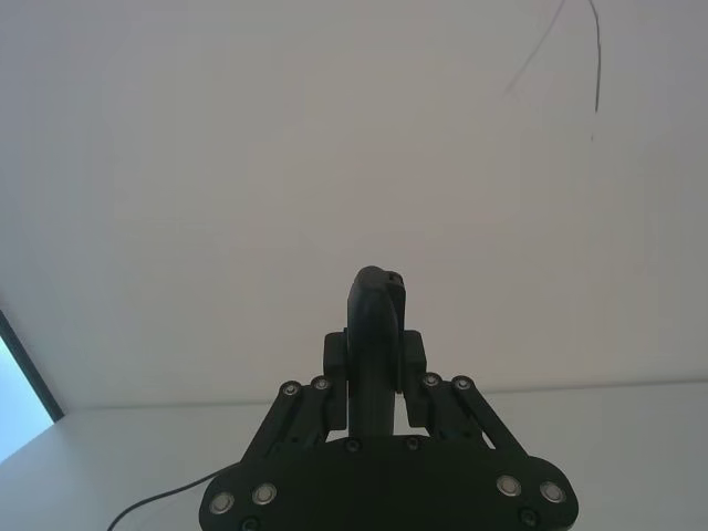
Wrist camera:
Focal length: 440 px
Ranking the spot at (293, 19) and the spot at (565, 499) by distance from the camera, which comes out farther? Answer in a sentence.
I'd go with the spot at (293, 19).
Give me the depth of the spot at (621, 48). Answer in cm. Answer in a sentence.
I'd estimate 40.6 cm.
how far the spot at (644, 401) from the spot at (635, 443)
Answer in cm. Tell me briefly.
Just about 7.2 cm.
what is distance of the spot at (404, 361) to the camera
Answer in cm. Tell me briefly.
Looks like 15.7 cm.
